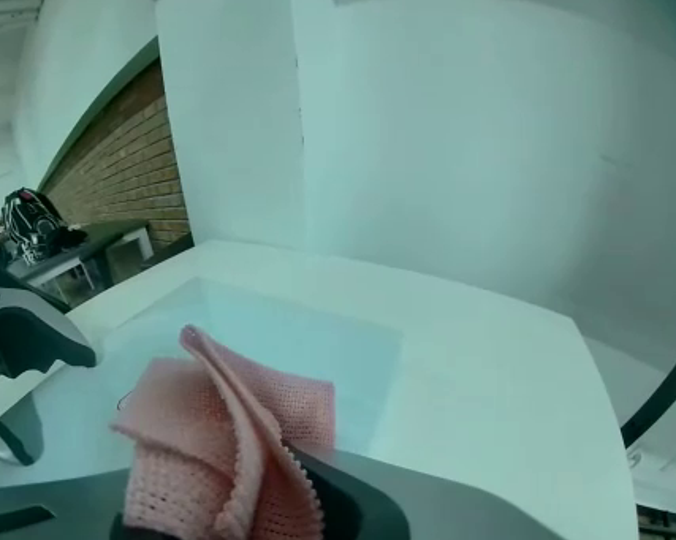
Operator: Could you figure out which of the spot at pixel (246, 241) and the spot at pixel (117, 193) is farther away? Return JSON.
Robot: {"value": "spot at pixel (117, 193)"}
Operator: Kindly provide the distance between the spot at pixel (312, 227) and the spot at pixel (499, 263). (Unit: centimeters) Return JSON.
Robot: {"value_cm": 42.3}
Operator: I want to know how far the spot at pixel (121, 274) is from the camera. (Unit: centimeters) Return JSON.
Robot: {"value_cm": 128.8}
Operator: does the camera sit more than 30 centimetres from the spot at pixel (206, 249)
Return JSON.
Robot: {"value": true}
